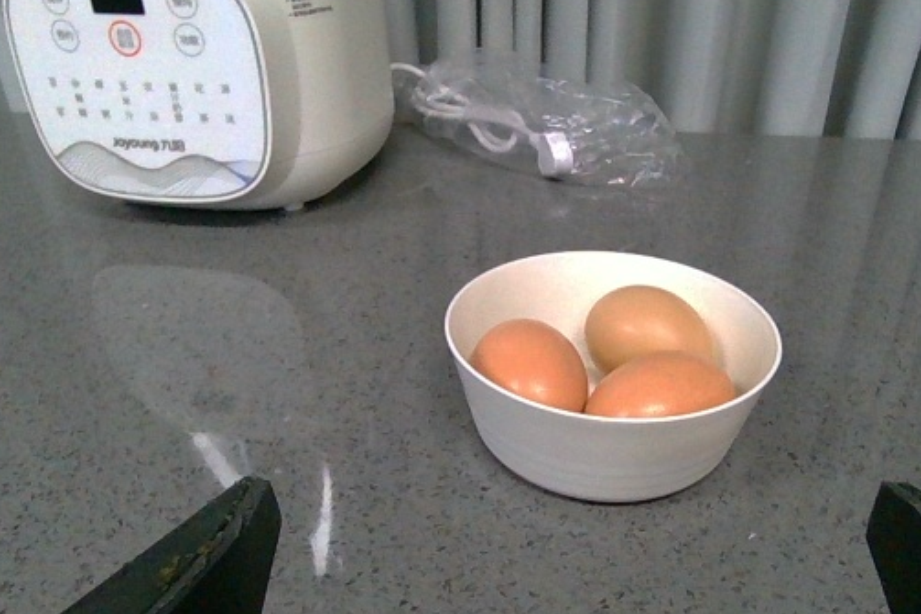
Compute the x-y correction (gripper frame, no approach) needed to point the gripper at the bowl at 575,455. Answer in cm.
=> Right 1.5 cm / down 7.6 cm.
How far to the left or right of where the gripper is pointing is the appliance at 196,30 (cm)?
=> Left 17.2 cm.
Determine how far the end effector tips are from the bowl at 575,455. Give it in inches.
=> 5.1 in.
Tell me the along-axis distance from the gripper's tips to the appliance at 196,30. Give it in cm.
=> 34.1 cm.
